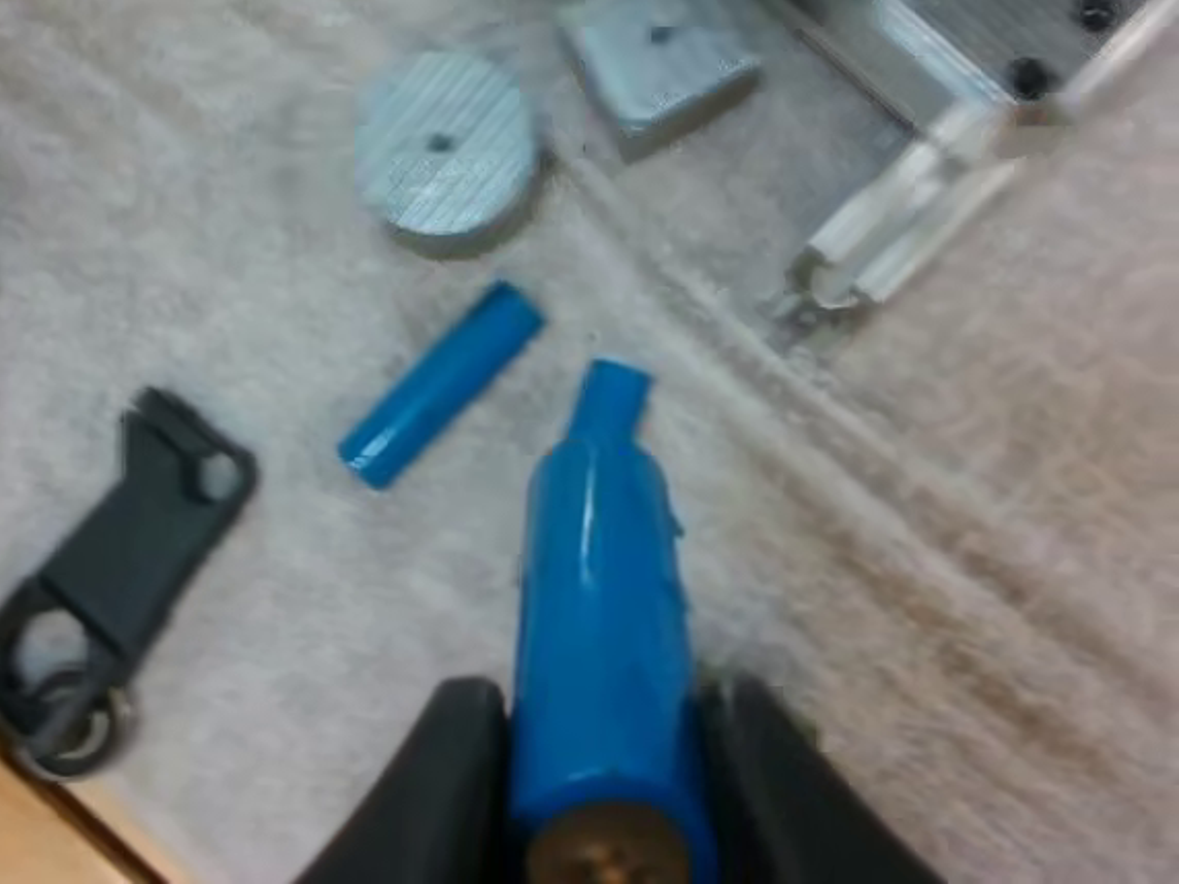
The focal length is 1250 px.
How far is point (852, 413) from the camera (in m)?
0.34
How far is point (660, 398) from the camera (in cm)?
34.4
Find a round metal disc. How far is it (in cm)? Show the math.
Location: (448, 132)
Opposite edges: (448, 54), (448, 246)
Apparent size = 246 - 54 = 192 px
Real size ≈ 5.0 cm
Depth = focal length × real size / apparent size = 1250 × 5.0 / 192 = 32.6 cm
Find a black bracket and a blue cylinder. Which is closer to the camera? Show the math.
Black bracket: at (118, 573), depth ≈ 33.5 cm
Blue cylinder: at (604, 730), depth ≈ 9.4 cm
Depths: 9.4 < 33.5
Closer to the camera: blue cylinder
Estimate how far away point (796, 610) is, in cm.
33.6
